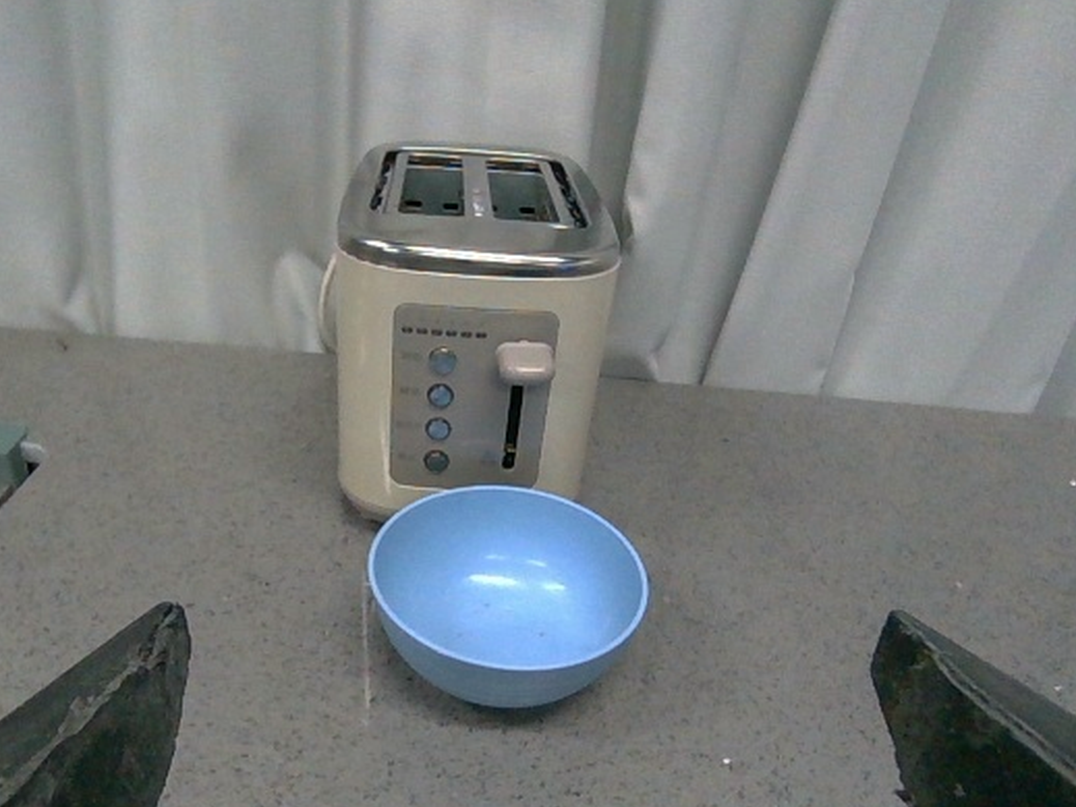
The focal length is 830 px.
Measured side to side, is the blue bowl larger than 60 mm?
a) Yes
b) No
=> a) Yes
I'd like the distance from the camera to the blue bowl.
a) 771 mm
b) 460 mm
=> b) 460 mm
